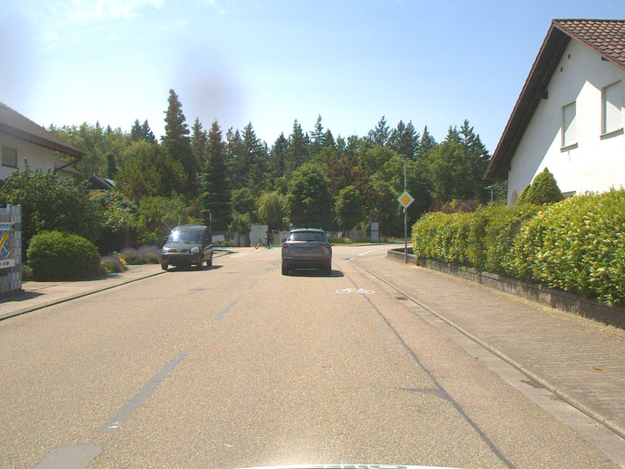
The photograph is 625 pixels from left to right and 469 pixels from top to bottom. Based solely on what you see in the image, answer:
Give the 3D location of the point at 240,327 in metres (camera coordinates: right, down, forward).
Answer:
(-1.16, 1.41, 10.10)

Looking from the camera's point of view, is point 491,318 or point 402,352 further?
point 491,318

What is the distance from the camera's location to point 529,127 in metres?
24.1

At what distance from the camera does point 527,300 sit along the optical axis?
13.1 metres

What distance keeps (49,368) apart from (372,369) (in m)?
3.70

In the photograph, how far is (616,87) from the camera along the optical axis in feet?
57.7

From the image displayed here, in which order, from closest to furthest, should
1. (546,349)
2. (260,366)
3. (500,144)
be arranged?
(260,366) < (546,349) < (500,144)

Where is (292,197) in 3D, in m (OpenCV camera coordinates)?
(-2.43, -4.20, 75.81)

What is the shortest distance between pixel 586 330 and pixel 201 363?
228 inches

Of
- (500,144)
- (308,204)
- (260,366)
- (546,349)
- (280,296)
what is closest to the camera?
(260,366)

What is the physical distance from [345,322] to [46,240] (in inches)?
511

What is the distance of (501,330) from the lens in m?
9.63

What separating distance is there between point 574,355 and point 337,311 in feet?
17.4

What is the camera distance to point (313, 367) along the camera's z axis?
23.6 feet

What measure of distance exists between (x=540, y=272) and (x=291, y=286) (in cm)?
738

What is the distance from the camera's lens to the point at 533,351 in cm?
803

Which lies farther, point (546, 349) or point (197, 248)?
point (197, 248)

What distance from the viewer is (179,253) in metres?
25.5

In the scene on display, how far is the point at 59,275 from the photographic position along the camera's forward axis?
66.0 feet

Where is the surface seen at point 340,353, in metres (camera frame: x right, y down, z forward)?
(0.36, 1.45, 8.04)

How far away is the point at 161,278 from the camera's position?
21672 mm

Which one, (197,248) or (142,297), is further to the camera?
(197,248)

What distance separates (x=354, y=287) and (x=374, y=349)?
361 inches
